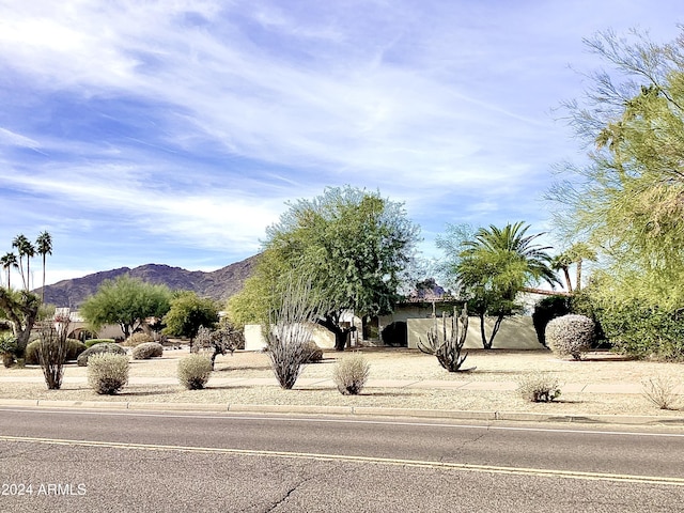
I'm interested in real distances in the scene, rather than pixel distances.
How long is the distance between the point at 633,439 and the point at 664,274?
4542 mm

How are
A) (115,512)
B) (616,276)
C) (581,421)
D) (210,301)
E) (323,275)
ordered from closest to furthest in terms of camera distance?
1. (115,512)
2. (581,421)
3. (616,276)
4. (323,275)
5. (210,301)

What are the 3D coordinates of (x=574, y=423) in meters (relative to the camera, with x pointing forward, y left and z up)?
(11.80, -4.03, -2.90)

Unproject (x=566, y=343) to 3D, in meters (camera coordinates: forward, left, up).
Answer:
(25.53, -8.43, -3.27)

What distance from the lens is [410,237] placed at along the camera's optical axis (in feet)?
120

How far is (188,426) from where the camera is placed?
1211 centimetres

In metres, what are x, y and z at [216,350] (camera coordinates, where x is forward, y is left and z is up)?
(25.48, 4.70, -3.50)

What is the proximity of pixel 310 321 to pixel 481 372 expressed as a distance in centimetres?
629

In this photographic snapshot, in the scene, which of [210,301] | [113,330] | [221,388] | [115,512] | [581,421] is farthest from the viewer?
[113,330]

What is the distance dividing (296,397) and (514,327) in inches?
1003

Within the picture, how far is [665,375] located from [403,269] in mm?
18191

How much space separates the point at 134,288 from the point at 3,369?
43.4 meters

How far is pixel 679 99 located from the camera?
500 inches

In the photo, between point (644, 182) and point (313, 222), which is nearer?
point (644, 182)

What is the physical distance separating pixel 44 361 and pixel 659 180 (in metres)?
17.0

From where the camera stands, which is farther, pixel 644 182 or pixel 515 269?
pixel 515 269

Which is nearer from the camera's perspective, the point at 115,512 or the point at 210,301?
the point at 115,512

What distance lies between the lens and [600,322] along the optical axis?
28.0 metres

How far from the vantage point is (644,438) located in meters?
10.2

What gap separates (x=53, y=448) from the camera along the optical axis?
32.4ft

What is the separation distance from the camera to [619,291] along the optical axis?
48.9 feet

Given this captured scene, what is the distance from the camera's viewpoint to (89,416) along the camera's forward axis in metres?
14.2

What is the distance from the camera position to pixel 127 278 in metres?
77.4
